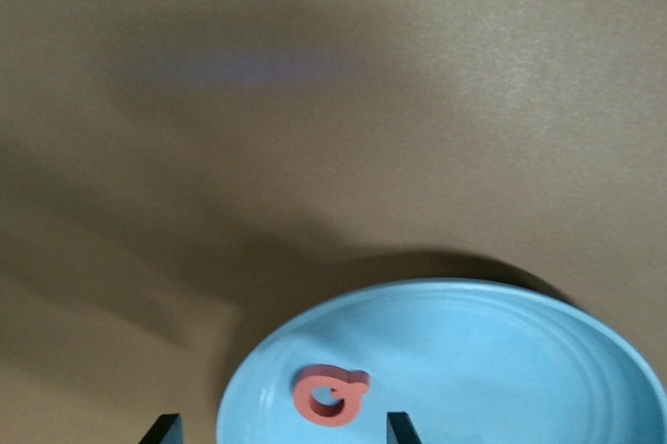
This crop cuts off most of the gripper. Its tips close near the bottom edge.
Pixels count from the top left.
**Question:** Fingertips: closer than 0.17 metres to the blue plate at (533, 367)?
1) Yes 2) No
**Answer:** 1

